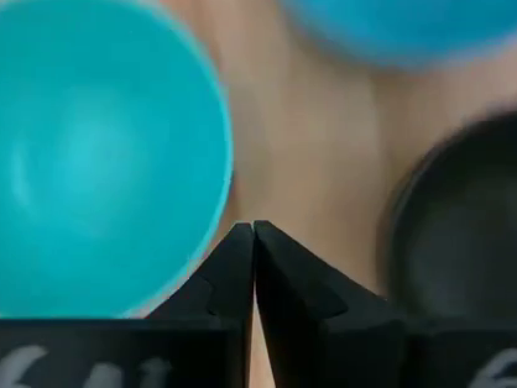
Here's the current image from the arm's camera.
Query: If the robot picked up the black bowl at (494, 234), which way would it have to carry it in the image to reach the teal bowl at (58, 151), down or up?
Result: Up
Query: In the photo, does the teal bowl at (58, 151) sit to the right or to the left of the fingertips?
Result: Left
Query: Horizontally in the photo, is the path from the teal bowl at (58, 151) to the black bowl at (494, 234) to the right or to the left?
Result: Right
